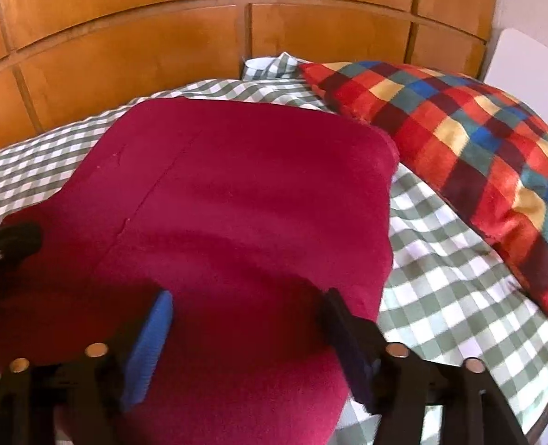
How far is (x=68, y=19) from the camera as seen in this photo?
10.22 inches

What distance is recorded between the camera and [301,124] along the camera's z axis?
7.64 inches

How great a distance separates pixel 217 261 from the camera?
12.1 centimetres

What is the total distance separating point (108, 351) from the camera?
0.067m

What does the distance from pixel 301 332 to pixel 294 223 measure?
0.055m

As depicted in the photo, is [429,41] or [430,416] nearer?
[430,416]

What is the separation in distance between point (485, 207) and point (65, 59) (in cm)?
56.8

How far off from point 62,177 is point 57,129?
0.147 m

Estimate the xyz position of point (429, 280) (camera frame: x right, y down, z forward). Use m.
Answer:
(0.112, 0.041, 0.179)

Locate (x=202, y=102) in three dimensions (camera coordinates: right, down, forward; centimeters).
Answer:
(-5.5, -9.5, 20.8)

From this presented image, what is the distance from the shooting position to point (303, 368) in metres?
0.095

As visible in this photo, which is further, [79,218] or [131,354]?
[79,218]

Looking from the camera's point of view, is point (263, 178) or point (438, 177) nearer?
point (263, 178)

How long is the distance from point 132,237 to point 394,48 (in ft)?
2.144

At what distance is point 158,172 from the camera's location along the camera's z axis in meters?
0.156

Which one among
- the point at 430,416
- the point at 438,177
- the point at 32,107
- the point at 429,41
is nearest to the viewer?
the point at 430,416

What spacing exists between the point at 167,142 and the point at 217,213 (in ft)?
0.234

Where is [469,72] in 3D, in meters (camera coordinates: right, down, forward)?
(0.623, -0.457, 0.641)

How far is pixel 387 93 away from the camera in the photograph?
0.294 metres

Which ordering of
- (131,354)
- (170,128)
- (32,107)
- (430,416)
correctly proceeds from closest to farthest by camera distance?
(131,354), (430,416), (170,128), (32,107)

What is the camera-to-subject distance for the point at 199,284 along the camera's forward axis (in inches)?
4.46

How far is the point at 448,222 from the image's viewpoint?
8.62 inches

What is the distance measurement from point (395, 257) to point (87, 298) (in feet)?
0.636
